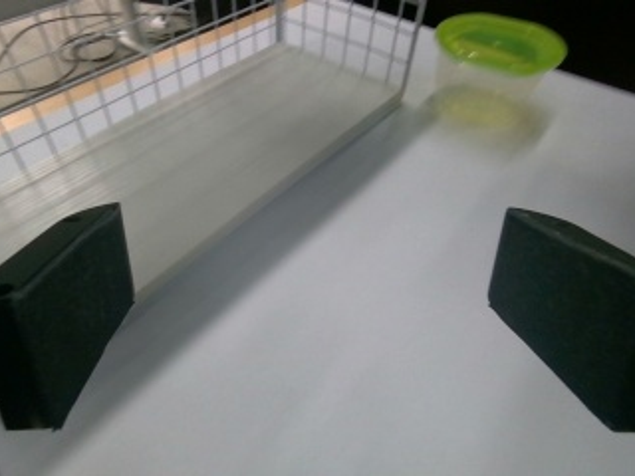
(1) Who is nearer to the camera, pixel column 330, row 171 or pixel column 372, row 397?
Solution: pixel column 372, row 397
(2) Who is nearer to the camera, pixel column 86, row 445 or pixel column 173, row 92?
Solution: pixel column 86, row 445
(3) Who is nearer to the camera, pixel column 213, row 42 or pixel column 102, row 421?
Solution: pixel column 102, row 421
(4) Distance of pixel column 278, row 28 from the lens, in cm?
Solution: 49.3 cm
